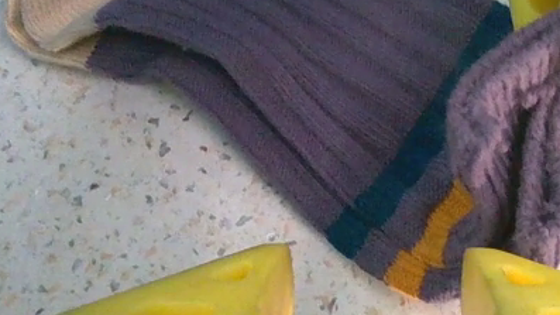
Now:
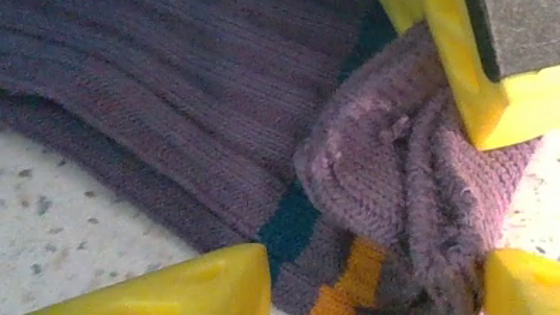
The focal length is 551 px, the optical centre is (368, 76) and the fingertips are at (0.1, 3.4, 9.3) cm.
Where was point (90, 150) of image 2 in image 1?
[225, 108]
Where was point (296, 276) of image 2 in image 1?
[380, 239]
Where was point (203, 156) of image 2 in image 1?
[321, 130]
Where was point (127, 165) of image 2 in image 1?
[254, 125]
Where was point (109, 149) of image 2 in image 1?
[242, 109]
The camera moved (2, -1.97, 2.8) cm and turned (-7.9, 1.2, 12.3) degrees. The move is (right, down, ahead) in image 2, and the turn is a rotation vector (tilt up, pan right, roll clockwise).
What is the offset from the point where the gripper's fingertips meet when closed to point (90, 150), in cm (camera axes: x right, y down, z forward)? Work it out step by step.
In image 1: (225, 108)
Lens distortion: small
With the camera's turn undone = (225, 108) rotated by (7.9, -1.2, -12.3) degrees = (215, 64)
Disparity in x = 215 - 90 = 125 px
Pixels from centre = 215 - 368 = -153 px
Depth = (focal length * move right - pixels from centre * move ahead) / disparity = (551 * 2 - (-153) * 2.8) / 125 = (1102 - (-428.4)) / 125 = 1530.4 / 125 = 12.2 cm
Right of the camera = (x - centre x) * depth / focal length = (90 - 368) * 12.2 / 551 = -6.2 cm
Down from the camera = (y - centre y) * depth / focal length = (150 - 76) * 12.2 / 551 = 1.6 cm
Offset = (right, down, depth) - fingertips = (-6.2, 1.6, 12.2) - (0.1, 3.4, 9.3) = (-6.3, -1.8, 2.9) cm
Would closing now pinch that exact spot? no
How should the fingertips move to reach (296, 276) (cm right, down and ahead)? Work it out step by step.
In image 1: (380, 239)
Lens distortion: small
With the camera's turn undone = (380, 239) rotated by (7.9, -1.2, -12.3) degrees = (394, 155)
Disparity in y = 155 - 276 = -121 px
Pixels from centre = 155 - 76 = 79 px
Depth = (focal length * move down - pixels from centre * move ahead) / disparity = (551 * (-1.97) - 79 * 2.8) / (-121) = (-1085.47 - 221.2) / (-121) = -1306.67 / (-121) = 10.8 cm
Right of the camera = (x - centre x) * depth / focal length = (296 - 368) * 10.8 / 551 = -1.4 cm
Down from the camera = (y - centre y) * depth / focal length = (276 - 76) * 10.8 / 551 = 3.9 cm
Offset = (right, down, depth) - fingertips = (-1.4, 3.9, 10.8) - (0.1, 3.4, 9.3) = (-1.5, 0.5, 1.5) cm
Would closing now pinch that exact spot? maybe
